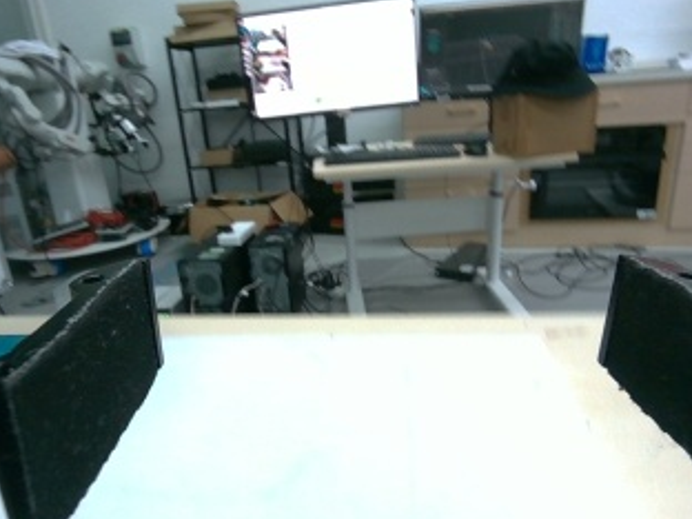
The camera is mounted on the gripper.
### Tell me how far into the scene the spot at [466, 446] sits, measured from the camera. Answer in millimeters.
around 330 mm

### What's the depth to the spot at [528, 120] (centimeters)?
around 147.0 cm

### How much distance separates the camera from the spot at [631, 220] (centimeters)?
around 268.7 cm

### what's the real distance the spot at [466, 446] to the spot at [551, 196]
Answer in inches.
around 106.4 in

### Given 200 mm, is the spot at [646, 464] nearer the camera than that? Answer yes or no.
no

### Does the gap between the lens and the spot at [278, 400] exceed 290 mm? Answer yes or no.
yes

